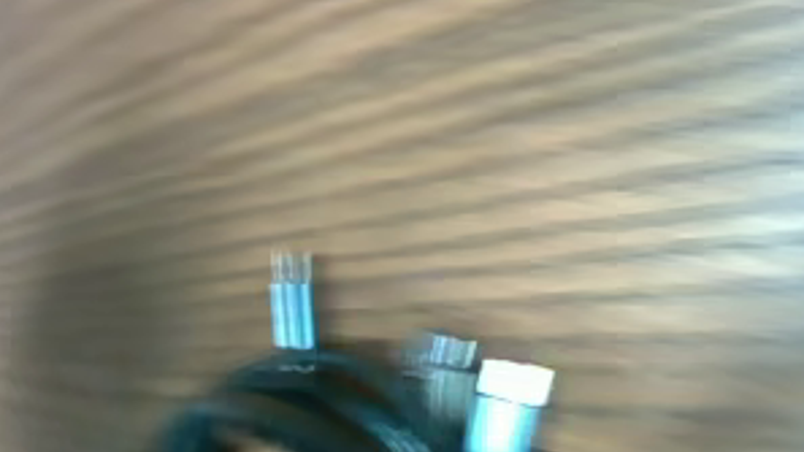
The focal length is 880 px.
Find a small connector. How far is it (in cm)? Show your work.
Pixel: (293, 263)
Edges: (293, 255), (293, 347)
Apparent size = 347 - 255 = 92 px
Real size ≈ 2.2 cm
Distance = focal length · real size / apparent size = 880 · 2.2 / 92 = 21.0 cm
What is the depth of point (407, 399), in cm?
19.2
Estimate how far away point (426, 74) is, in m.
0.188
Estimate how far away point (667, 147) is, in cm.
16.2
